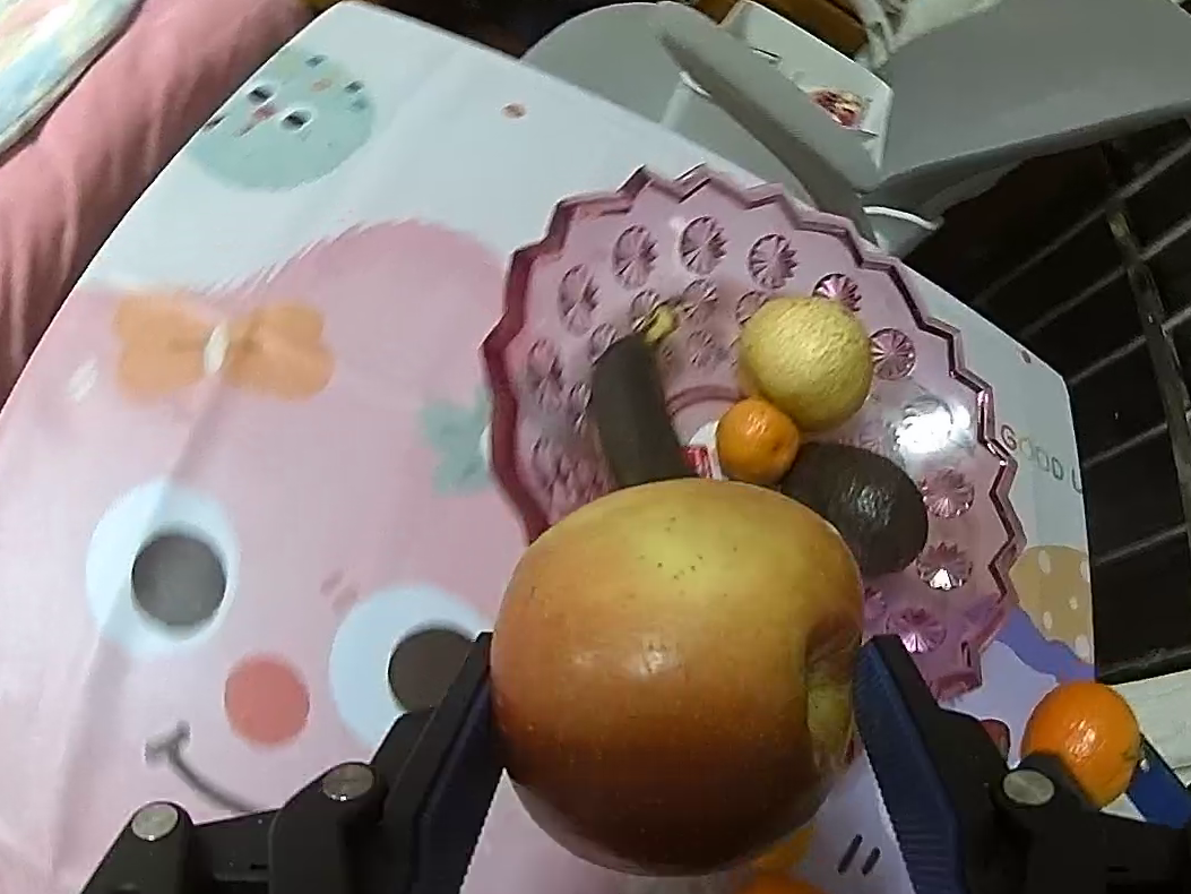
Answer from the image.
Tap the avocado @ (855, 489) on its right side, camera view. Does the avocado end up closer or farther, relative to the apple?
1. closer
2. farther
1
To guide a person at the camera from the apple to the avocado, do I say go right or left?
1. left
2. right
2
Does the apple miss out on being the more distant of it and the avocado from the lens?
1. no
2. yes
2
